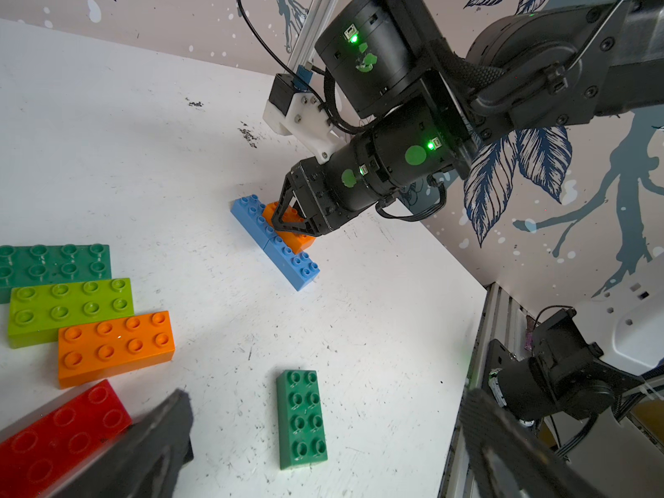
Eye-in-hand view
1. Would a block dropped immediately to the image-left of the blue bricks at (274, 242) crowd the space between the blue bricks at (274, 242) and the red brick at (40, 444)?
yes
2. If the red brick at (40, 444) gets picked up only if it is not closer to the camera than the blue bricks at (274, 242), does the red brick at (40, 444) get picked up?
no
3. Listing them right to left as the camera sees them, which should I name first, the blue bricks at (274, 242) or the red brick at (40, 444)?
the blue bricks
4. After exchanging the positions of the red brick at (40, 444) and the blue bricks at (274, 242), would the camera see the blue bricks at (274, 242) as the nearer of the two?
yes
